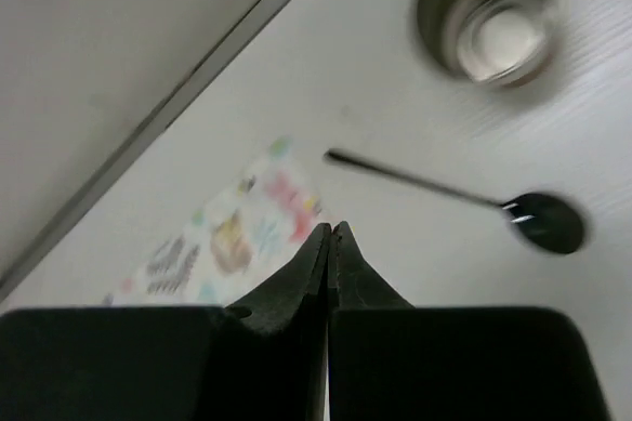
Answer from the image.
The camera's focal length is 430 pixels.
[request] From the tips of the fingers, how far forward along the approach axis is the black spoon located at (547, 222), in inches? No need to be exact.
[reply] About 3in
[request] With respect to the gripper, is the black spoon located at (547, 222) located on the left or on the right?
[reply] Right
